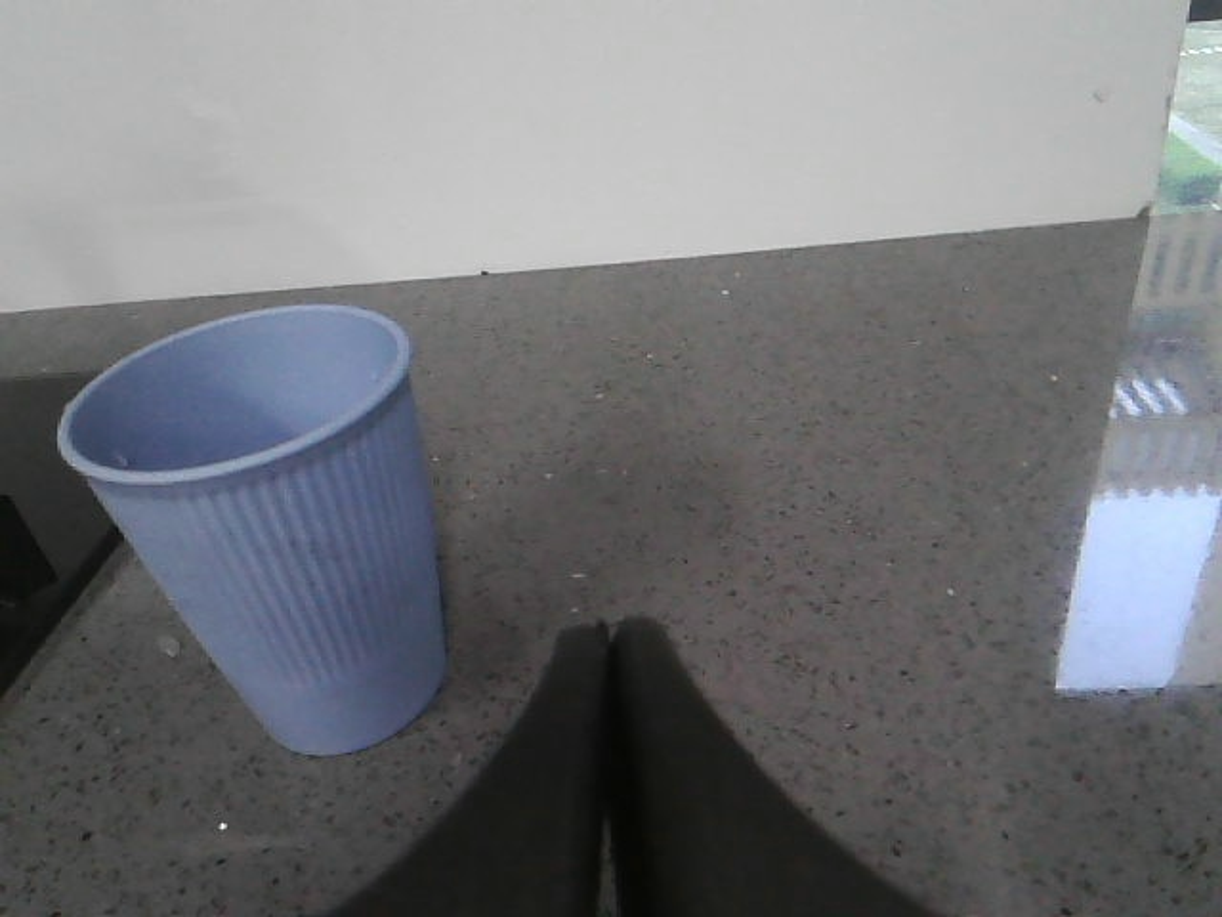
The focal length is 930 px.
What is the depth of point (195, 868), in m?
0.240
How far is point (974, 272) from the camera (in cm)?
46.5
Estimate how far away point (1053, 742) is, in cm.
24.2
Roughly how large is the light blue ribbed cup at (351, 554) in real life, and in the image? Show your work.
Physical span ≈ 12.0 cm
Endpoints: (187, 330), (441, 677)
Span in the image = √((441 - 187)² + (677 - 330)²) = 430 px
